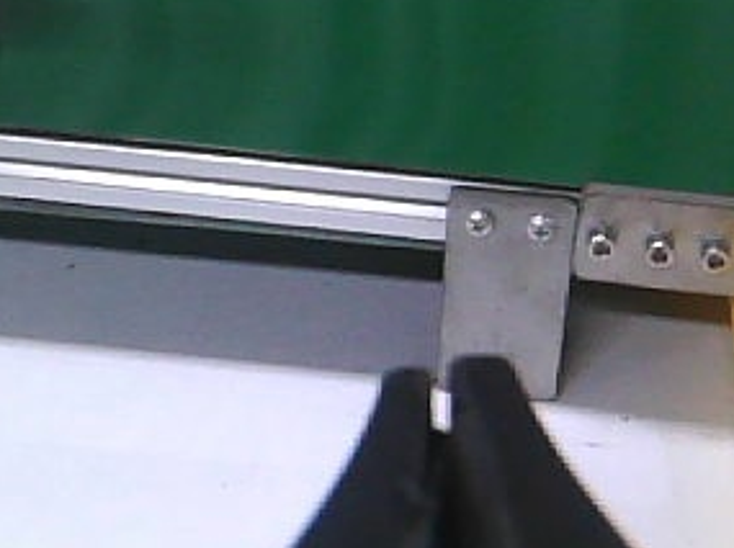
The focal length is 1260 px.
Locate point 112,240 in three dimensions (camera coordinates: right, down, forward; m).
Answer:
(-0.082, -0.011, 0.414)

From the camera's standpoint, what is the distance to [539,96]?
0.353m

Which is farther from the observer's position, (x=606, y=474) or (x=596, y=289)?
(x=596, y=289)

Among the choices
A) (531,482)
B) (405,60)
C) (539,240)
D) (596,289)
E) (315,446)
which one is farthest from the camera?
(596,289)

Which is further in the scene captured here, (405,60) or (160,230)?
(160,230)

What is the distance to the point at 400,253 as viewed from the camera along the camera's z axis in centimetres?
41.0

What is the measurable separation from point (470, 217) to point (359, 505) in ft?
0.780

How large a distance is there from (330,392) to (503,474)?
270mm

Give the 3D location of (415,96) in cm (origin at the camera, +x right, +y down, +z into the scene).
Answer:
(1.4, -5.0, 35.2)

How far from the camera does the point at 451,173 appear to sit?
32.3 cm

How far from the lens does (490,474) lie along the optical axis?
0.093 m

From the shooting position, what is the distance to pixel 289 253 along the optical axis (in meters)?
0.410

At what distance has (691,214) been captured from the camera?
313 millimetres

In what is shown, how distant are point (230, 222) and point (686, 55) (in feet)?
0.480

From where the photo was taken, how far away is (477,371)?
11.3 centimetres

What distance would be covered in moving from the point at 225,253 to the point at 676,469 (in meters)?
0.156

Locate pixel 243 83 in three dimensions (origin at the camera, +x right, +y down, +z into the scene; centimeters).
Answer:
(-3.5, -5.4, 35.6)

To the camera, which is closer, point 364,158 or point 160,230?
point 364,158

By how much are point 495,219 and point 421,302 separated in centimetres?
7.2

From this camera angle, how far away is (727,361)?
37.1cm

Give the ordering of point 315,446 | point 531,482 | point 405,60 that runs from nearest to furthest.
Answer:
1. point 531,482
2. point 315,446
3. point 405,60

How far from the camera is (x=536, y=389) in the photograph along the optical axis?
356 millimetres

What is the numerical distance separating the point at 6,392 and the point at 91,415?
0.026m
